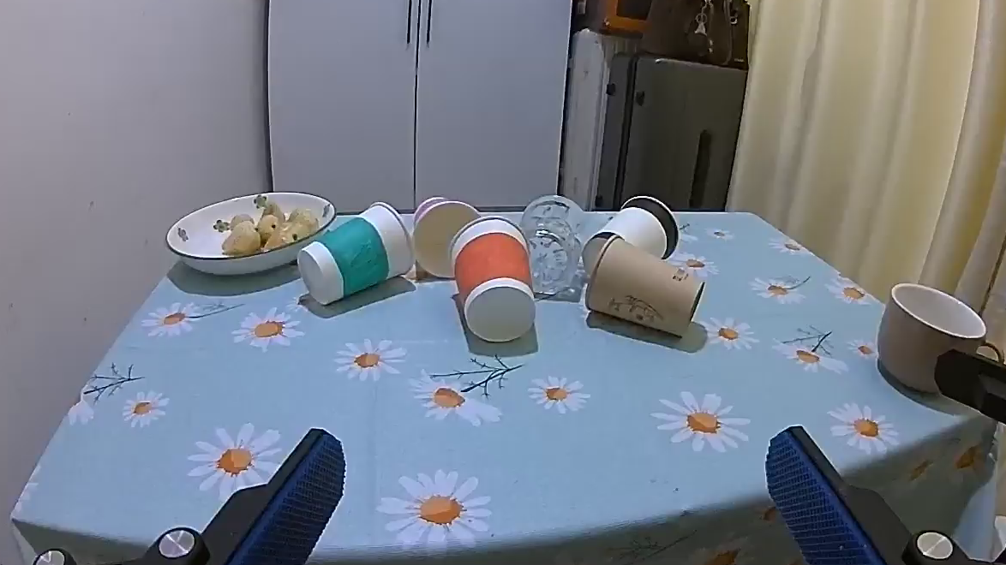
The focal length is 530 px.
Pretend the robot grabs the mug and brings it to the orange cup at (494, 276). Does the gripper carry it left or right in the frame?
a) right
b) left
b
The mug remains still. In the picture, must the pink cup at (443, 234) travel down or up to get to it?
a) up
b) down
b
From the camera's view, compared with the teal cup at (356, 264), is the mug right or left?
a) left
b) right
b
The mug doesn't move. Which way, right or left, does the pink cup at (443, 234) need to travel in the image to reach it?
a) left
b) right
b
